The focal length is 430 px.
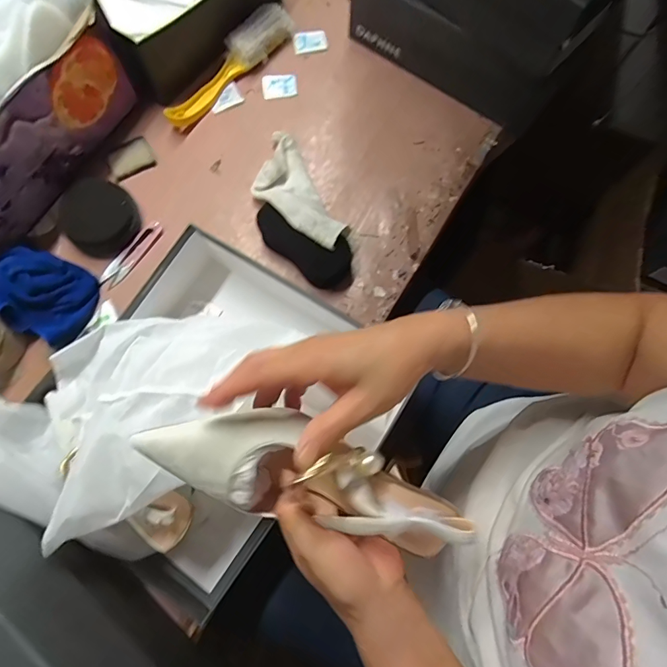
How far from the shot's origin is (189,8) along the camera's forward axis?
0.638 m

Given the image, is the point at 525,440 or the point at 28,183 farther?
the point at 28,183

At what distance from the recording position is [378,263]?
22.14 inches

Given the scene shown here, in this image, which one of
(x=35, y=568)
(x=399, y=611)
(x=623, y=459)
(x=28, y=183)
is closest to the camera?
(x=623, y=459)

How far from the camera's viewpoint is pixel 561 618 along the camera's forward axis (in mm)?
245

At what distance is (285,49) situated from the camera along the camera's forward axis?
64.9cm

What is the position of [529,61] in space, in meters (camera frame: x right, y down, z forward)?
(0.227, -0.314, 0.523)

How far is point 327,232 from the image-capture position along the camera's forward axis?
20.37 inches

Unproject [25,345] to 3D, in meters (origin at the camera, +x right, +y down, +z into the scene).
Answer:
(-0.374, 0.015, 0.517)

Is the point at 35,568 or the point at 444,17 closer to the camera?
the point at 35,568

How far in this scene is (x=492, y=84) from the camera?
548mm

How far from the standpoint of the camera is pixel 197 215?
0.573m

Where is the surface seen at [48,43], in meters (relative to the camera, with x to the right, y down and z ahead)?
(-0.299, -0.303, 0.460)

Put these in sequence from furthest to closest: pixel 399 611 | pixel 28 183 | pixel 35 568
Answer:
pixel 28 183, pixel 35 568, pixel 399 611

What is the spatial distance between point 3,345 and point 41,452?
136 millimetres

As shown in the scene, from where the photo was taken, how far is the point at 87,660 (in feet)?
1.011

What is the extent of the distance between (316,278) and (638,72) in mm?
748

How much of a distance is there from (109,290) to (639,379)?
557mm

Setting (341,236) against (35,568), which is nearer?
(35,568)

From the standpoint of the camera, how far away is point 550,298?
1.131 feet

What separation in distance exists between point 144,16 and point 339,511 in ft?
2.391

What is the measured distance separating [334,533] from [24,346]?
0.453 meters

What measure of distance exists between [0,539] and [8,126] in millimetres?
406
